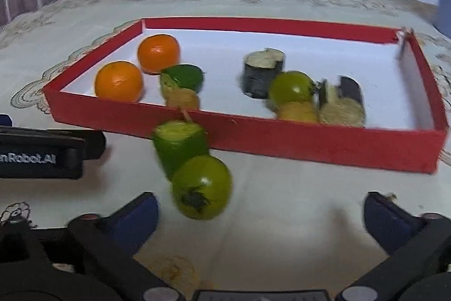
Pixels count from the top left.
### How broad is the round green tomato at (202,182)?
Looks like 3 cm.

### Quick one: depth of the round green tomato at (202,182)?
Its depth is about 17 cm.

